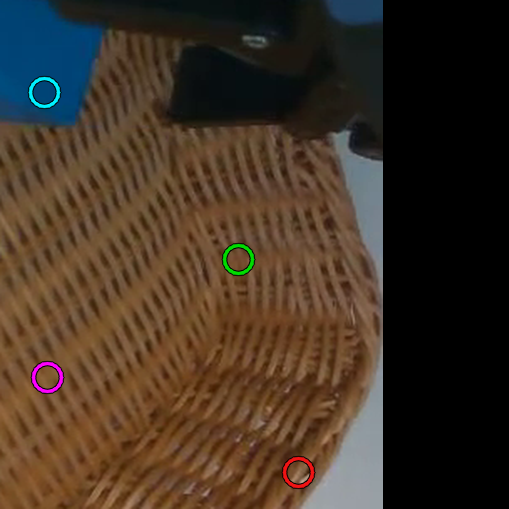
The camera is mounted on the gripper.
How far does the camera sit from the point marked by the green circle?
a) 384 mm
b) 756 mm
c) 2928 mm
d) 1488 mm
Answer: a) 384 mm
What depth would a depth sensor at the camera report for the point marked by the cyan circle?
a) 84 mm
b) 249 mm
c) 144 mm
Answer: b) 249 mm
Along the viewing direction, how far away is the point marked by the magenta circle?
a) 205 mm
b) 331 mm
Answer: b) 331 mm
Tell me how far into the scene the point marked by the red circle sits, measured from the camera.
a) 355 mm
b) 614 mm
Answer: a) 355 mm
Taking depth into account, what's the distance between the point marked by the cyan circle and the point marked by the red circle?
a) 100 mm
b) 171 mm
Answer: b) 171 mm
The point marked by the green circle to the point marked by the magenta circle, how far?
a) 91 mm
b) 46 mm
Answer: a) 91 mm
